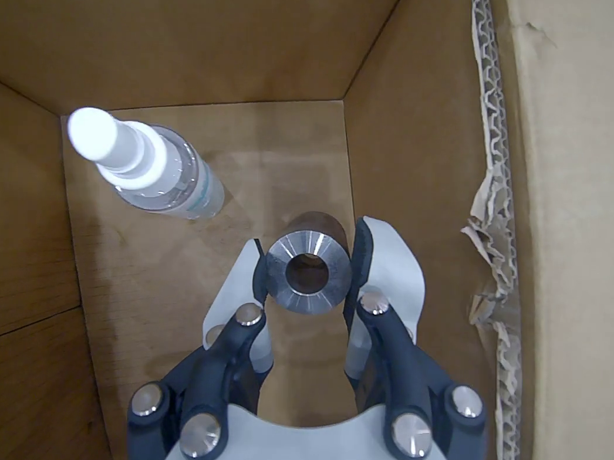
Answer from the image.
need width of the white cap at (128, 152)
Around 32 millimeters across.
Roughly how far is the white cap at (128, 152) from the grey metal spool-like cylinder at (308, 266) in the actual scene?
About 76 millimeters apart.
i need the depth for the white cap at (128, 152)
The depth is 92 millimeters.
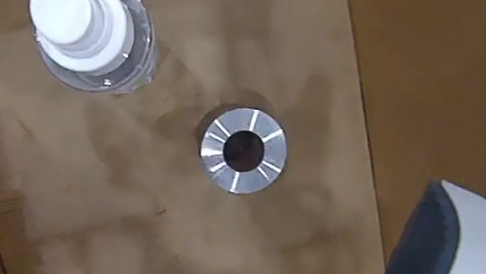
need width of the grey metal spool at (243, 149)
Around 40 millimeters across.
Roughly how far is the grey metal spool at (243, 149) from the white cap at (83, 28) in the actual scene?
About 120 millimeters apart.
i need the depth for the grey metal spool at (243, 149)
The depth is 222 millimeters.
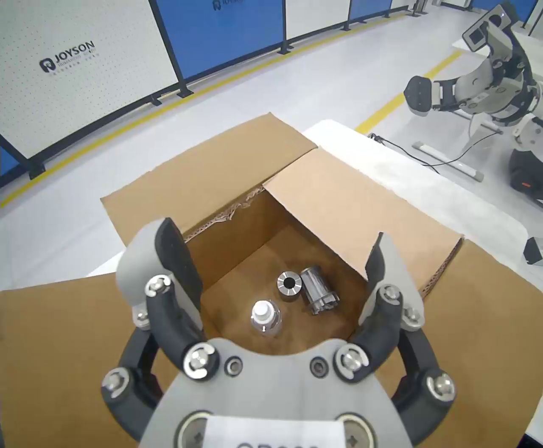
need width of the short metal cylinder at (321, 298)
Around 39 millimeters across.
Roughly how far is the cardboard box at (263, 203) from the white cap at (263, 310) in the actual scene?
About 165 millimeters apart.
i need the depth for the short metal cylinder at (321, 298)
The depth is 310 millimeters.
